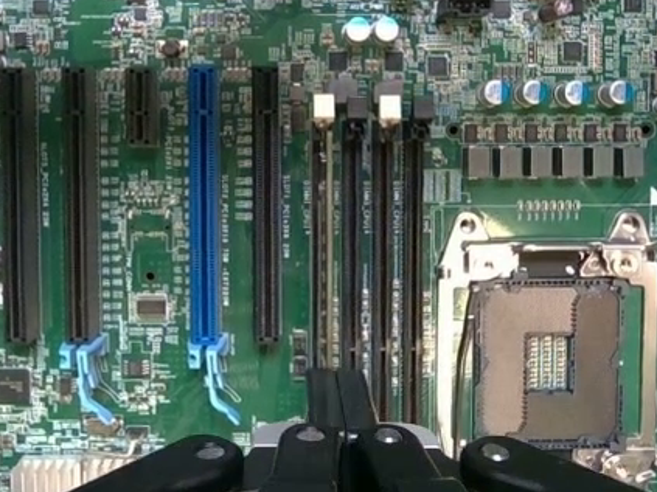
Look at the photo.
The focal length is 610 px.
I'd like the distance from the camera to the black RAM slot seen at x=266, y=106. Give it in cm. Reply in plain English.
The estimated depth of the black RAM slot seen at x=266, y=106 from the camera is 20.2 centimetres.
